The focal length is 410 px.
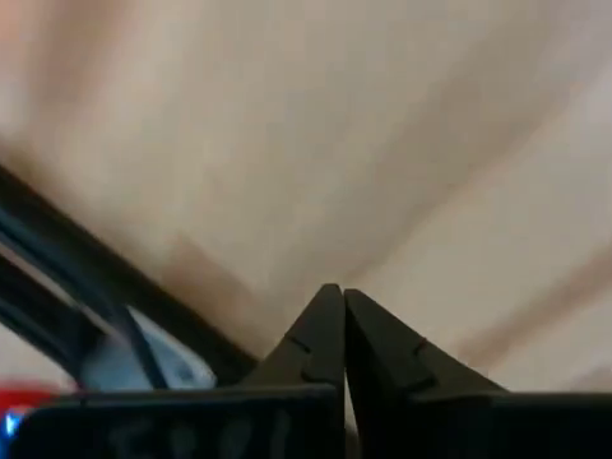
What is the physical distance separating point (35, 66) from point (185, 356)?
0.476ft

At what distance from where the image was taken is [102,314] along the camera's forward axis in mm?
201

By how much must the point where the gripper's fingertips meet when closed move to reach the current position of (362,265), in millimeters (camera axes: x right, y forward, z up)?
(14, 69, 4)

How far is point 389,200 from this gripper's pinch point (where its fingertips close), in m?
0.07

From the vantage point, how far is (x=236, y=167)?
0.570ft

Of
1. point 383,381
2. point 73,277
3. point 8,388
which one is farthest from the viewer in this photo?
point 8,388

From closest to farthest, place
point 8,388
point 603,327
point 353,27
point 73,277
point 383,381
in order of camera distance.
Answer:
1. point 383,381
2. point 353,27
3. point 603,327
4. point 73,277
5. point 8,388

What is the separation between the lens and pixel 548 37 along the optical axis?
0.13 m

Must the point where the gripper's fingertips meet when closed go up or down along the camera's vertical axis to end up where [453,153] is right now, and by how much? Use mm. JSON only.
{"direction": "up", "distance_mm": 48}

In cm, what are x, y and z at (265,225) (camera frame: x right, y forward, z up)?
(-1.8, 18.2, 0.2)

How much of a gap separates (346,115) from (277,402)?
13.3 centimetres

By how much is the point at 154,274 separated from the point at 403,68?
0.495ft

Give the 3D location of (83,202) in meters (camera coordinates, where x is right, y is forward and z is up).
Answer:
(-0.108, 0.201, 0.013)

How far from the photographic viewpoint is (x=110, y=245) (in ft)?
0.68

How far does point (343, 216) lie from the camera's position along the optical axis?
0.17m

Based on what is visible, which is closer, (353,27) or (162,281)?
(353,27)

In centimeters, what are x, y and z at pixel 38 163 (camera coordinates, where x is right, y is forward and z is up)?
(-12.9, 19.8, 3.2)

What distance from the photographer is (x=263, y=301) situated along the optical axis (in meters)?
0.20

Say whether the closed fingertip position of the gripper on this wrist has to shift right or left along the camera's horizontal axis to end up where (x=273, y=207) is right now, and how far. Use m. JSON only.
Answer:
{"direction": "left", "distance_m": 0.025}

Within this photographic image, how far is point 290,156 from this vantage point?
166mm

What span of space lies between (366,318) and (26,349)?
24.4cm

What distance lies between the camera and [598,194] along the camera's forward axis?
5.68 inches

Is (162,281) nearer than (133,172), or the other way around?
(133,172)

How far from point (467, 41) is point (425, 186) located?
5.2 centimetres

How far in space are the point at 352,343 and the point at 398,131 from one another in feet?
0.30

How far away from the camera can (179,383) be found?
0.673 feet

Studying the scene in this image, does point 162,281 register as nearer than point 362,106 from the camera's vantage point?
No
